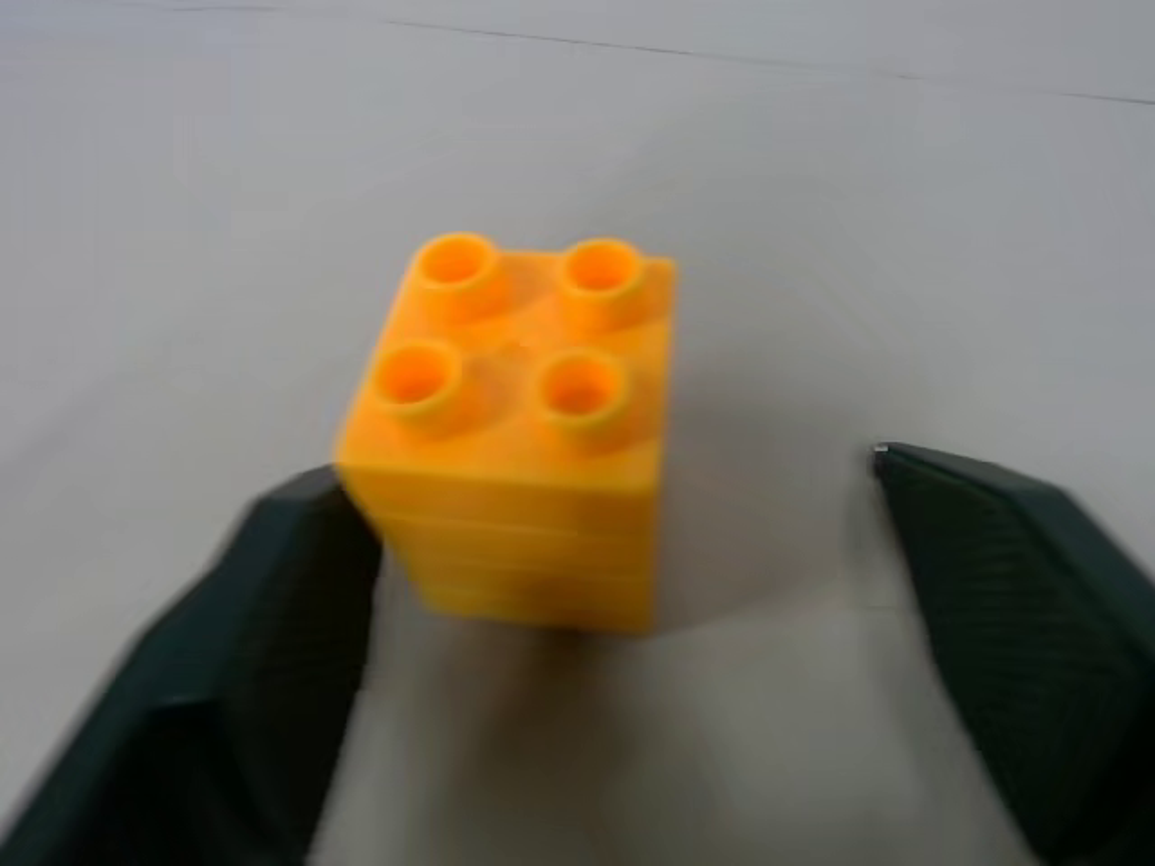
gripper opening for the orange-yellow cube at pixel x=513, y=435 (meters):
0.031
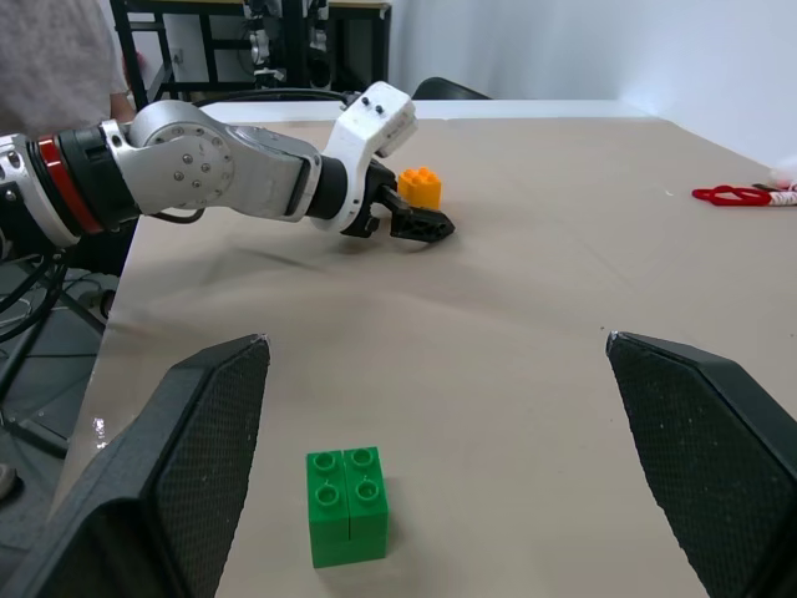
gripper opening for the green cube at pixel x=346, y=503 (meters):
0.030
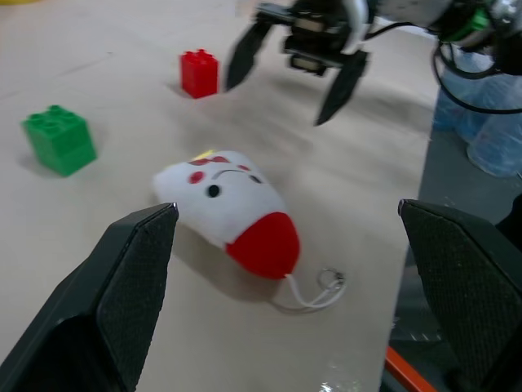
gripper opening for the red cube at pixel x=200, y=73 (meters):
0.041
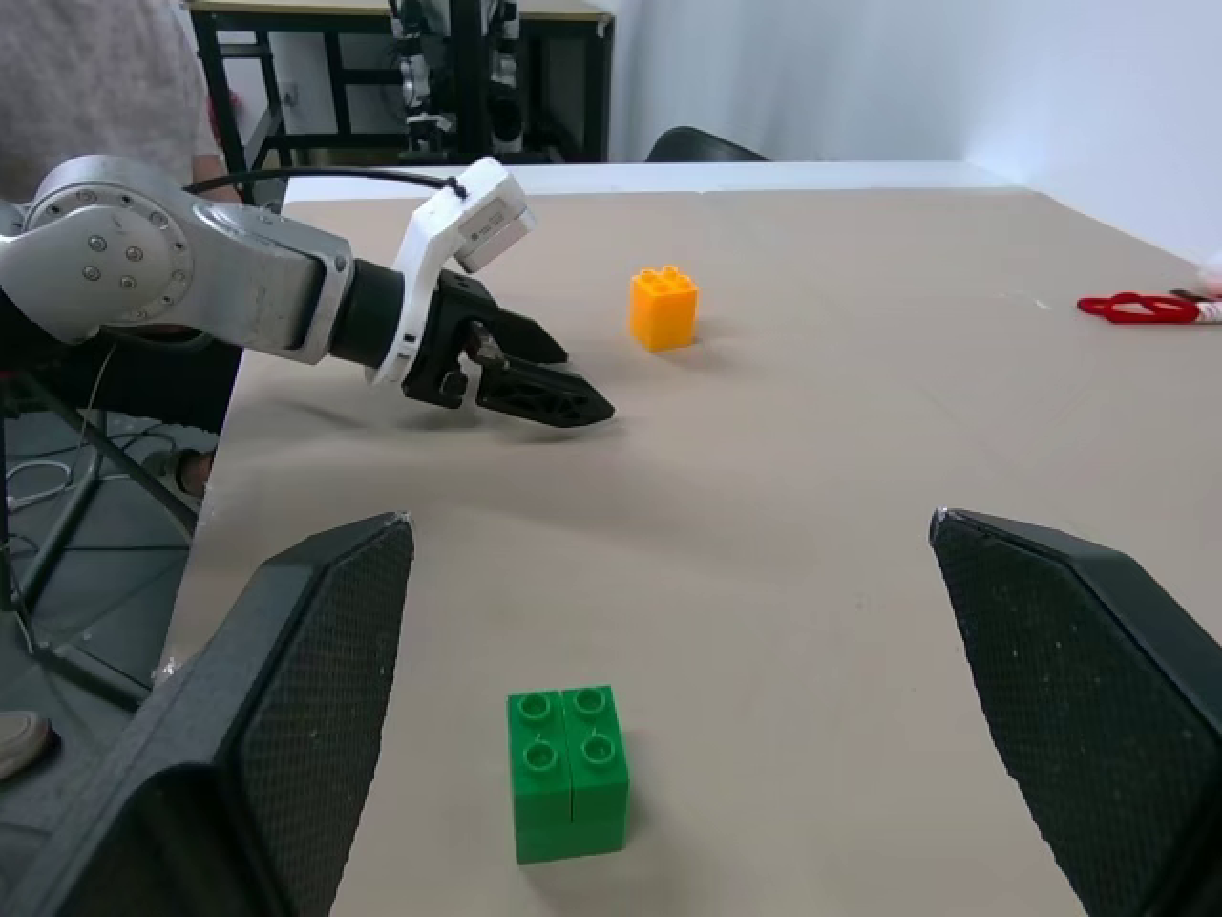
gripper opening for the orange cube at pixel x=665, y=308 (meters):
0.043
